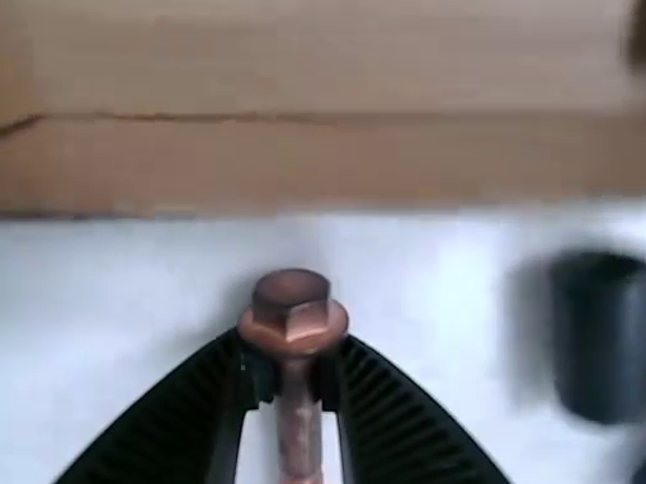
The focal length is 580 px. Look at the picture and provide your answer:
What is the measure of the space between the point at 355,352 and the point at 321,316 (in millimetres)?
11

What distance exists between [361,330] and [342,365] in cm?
2.2

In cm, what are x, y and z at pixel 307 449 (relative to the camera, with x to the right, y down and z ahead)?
(-0.3, 4.6, 12.7)

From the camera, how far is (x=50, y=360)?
0.422 feet

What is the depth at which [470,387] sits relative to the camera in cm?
14.1

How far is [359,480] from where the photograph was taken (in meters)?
0.087

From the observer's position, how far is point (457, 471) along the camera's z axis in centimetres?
8.7

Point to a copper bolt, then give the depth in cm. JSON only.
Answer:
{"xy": [293, 316], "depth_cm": 10.9}

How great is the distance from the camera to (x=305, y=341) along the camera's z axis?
11.1cm

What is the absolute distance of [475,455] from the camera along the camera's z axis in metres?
0.090

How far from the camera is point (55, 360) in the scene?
0.129 meters

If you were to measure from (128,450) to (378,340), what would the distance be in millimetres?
64

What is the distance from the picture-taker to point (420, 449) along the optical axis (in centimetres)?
9.2

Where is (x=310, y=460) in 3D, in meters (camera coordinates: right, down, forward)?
(-0.003, 0.050, 0.130)
